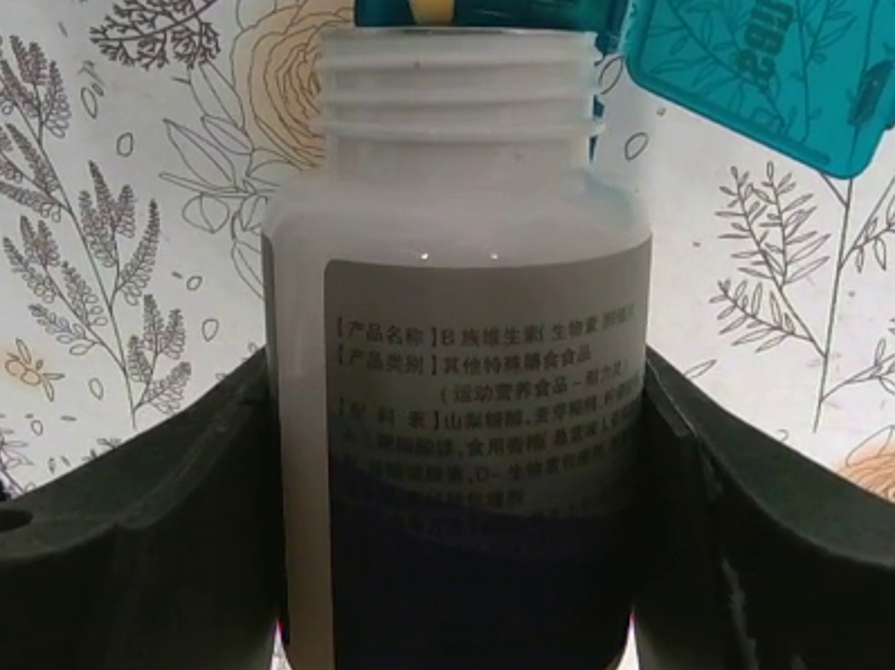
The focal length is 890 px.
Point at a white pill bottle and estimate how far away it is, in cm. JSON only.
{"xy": [455, 275], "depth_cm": 9.3}
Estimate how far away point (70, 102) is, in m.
0.166
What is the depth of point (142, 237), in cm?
18.3
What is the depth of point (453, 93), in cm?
9.4
